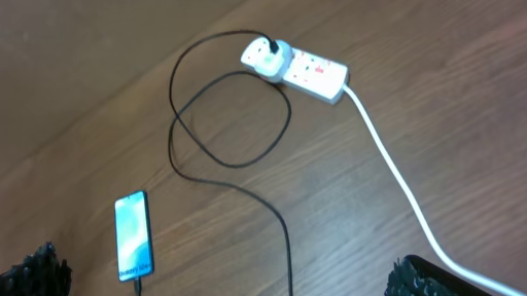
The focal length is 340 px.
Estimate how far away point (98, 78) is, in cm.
75.4
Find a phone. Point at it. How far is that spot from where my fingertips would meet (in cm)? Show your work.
Where the fingertips would meet: at (236, 271), depth ≈ 9.5 cm
Phone: at (133, 238), depth ≈ 62.5 cm
Forward = object depth − fingertip depth = 62.5 − 9.5 = 53.0 cm
Right of the fingertips ≈ -19.4 cm
Down from the fingertips ≈ 13.4 cm
Distance = √(forward² + right² + down²) = √(53.0² + (-19.4)² + 13.4²) = 58.0 cm
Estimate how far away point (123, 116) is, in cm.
76.4
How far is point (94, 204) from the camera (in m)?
0.706
